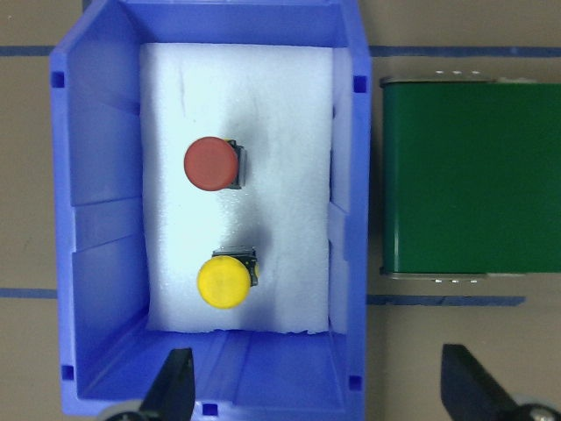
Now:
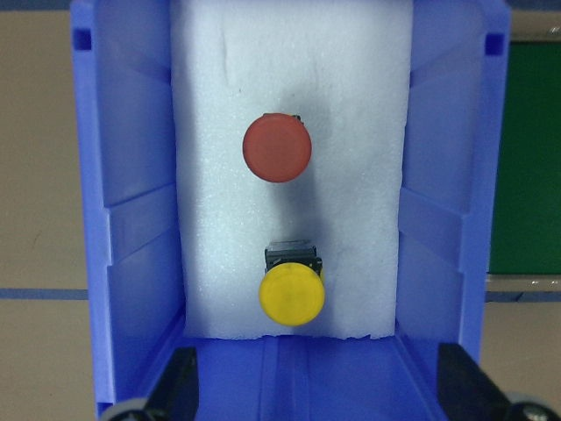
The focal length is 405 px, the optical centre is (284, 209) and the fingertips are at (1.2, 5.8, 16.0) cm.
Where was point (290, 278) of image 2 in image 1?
[221, 268]
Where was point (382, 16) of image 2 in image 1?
[308, 61]
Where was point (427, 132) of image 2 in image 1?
[340, 154]
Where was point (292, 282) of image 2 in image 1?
[222, 271]
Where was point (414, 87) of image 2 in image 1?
[335, 118]
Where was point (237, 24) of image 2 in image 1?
[192, 67]
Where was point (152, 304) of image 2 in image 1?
[117, 296]
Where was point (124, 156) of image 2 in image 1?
[93, 170]
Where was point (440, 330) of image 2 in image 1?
[344, 322]
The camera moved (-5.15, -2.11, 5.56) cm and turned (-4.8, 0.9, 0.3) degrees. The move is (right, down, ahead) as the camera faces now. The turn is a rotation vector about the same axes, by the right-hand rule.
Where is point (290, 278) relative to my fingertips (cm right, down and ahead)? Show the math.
In image 1: (221, 268)
Lens distortion: small
Corrected for the turn = (221, 268) rotated by (4.8, -0.9, -0.3) degrees = (215, 234)
Disparity in x = 215 - 290 = -75 px
Pixels from centre = 215 - 284 = -69 px
Depth = (focal length × move right - pixels from centre × move ahead) / disparity = (405 × (-5.15) - (-69) × 5.56) / (-75) = (-2085.75 - (-383.64)) / (-75) = -1702.11 / (-75) = 22.7 cm
Right of the camera = (x - centre x) × depth / focal length = (290 - 284) × 22.7 / 405 = 0.3 cm
Down from the camera = (y - centre y) × depth / focal length = (278 - 209) × 22.7 / 405 = 3.9 cm
Offset = (right, down, depth) - fingertips = (0.3, 3.9, 22.7) - (1.2, 5.8, 16.0) = (-0.9, -1.9, 6.7) cm
Between the fingers? no
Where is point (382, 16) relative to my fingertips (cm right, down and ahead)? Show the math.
In image 1: (308, 61)
Lens distortion: small
Corrected for the turn = (308, 61) rotated by (4.8, -0.9, -0.3) degrees = (301, 21)
Disparity in x = 301 - 382 = -81 px
Pixels from centre = 301 - 284 = 17 px
Depth = (focal length × move right - pixels from centre × move ahead) / disparity = (405 × (-5.15) - 17 × 5.56) / (-81) = (-2085.75 - 94.52) / (-81) = -2180.27 / (-81) = 26.9 cm
Right of the camera = (x - centre x) × depth / focal length = (382 - 284) × 26.9 / 405 = 6.5 cm
Down from the camera = (y - centre y) × depth / focal length = (16 - 209) × 26.9 / 405 = -12.8 cm
Offset = (right, down, depth) - fingertips = (6.5, -12.8, 26.9) - (1.2, 5.8, 16.0) = (5.3, -18.6, 10.9) cm
Between the fingers? no
